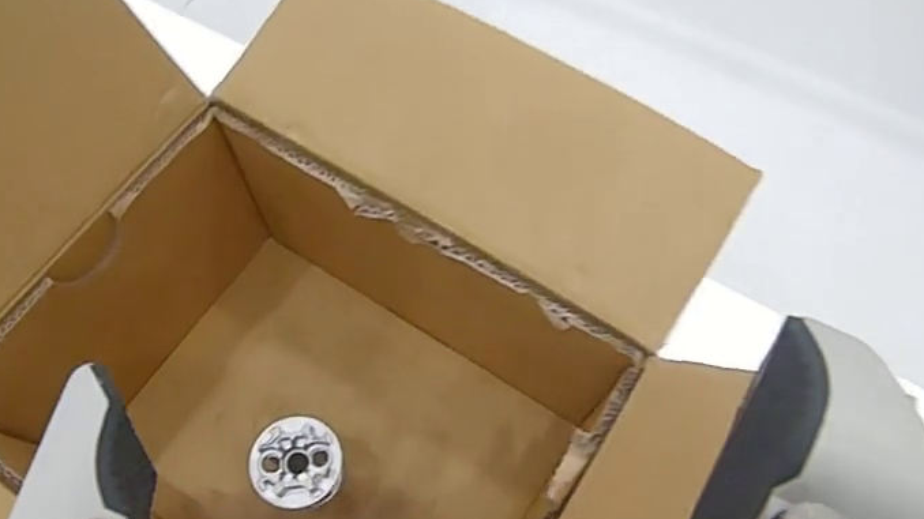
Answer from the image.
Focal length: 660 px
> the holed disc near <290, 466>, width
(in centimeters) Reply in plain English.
Width-wise, the holed disc near <290, 466> comes in at 5.8 centimeters.
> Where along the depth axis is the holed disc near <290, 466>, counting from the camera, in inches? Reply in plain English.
The distance from the camera to the holed disc near <290, 466> is 16.3 inches.
